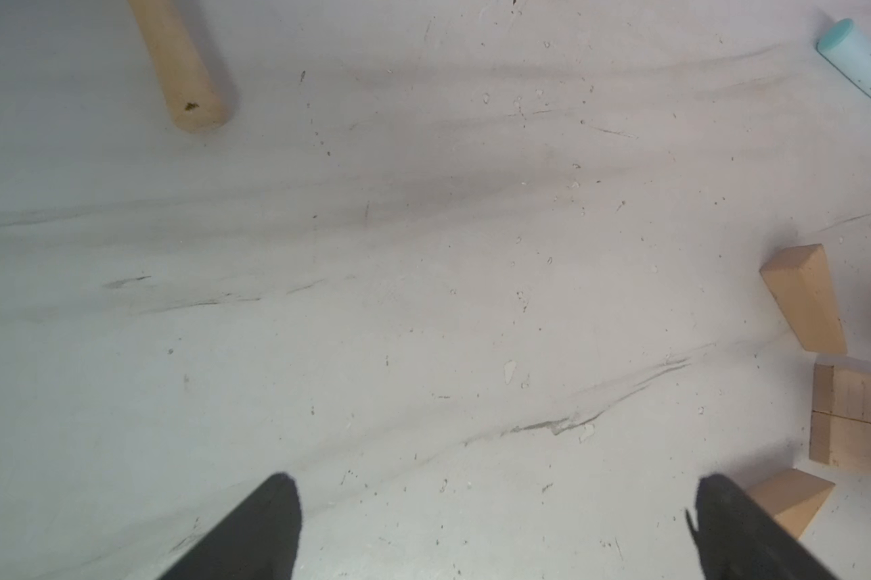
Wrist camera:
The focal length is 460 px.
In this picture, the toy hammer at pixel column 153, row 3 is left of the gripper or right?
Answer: left
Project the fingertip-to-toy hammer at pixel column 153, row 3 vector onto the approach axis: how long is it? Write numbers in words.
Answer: one hundred fifty-seven millimetres
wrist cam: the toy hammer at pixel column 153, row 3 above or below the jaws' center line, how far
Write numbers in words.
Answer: up eighty-five millimetres
